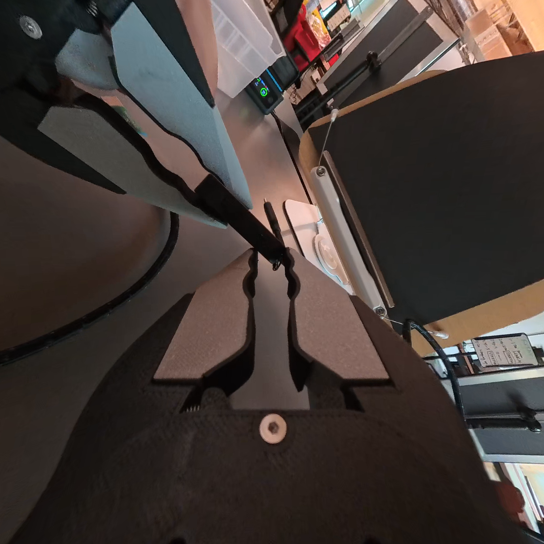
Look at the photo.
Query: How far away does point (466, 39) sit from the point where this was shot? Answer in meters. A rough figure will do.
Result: Around 3.99 m.
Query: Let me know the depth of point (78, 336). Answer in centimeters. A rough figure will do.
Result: Around 13 cm.
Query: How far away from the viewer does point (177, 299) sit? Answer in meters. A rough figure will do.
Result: Around 0.18 m.
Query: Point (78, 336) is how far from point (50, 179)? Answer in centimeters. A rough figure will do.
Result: Around 10 cm.
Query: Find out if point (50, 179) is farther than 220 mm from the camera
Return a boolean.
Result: False
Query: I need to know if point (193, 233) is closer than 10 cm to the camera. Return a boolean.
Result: False
